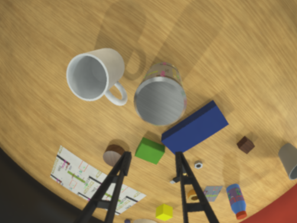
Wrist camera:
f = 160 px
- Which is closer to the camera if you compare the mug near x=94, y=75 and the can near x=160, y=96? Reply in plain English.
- The can, by the look of it.
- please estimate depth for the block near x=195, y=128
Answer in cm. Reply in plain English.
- It's roughly 31 cm from the lens.
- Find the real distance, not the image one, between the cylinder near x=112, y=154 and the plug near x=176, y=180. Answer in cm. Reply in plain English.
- I get 18 cm.
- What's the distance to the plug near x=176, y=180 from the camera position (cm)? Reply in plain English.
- Maybe 41 cm.
